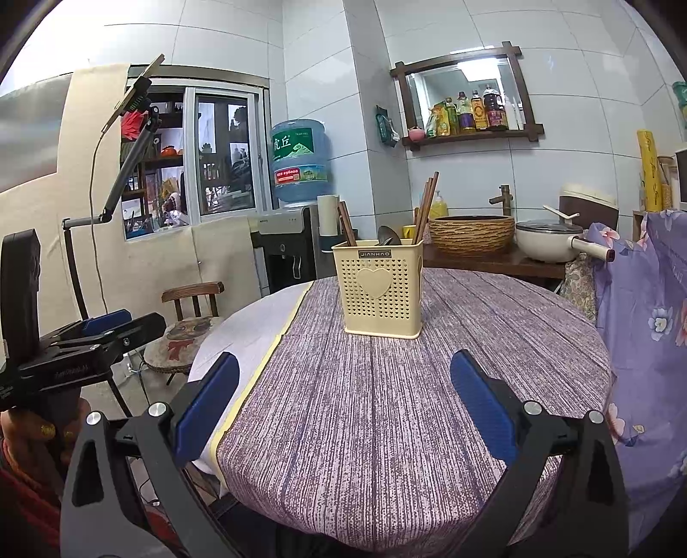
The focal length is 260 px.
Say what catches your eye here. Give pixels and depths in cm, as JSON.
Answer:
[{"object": "basket", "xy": [472, 234], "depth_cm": 87.0}, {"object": "pot", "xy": [549, 244], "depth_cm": 66.4}]

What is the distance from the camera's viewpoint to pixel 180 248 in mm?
942

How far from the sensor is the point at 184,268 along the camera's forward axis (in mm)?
961

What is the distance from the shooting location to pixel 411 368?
13.23 inches

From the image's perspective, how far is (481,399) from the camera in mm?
81

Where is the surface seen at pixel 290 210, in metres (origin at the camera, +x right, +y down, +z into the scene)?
(-0.223, -0.276, 1.058)

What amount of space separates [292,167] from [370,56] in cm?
80.0

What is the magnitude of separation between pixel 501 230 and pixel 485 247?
0.091 metres

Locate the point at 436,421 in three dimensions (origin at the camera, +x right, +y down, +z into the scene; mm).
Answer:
(96, 149, 232)

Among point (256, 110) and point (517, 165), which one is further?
point (256, 110)

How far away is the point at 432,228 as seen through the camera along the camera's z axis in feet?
3.339

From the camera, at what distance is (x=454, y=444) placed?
0.197 m

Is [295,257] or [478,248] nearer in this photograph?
[478,248]

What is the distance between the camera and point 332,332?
47.0 cm

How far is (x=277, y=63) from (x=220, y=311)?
57.08 inches

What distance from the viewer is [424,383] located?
300mm

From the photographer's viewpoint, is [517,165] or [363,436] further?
[517,165]

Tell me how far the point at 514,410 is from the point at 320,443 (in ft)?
0.702
